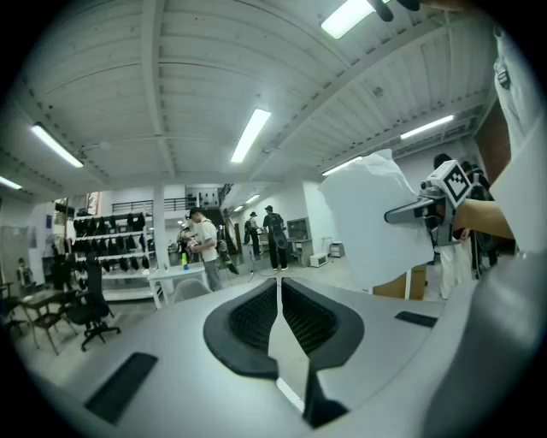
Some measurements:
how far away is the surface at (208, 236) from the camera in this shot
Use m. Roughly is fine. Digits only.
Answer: 1.80
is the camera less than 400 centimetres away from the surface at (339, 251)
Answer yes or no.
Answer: yes
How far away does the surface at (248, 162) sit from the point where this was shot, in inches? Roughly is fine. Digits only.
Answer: 119
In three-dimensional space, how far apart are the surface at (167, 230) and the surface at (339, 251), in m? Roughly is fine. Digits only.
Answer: 8.55
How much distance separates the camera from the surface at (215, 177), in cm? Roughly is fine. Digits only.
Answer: 326
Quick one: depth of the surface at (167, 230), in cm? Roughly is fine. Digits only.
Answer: 616
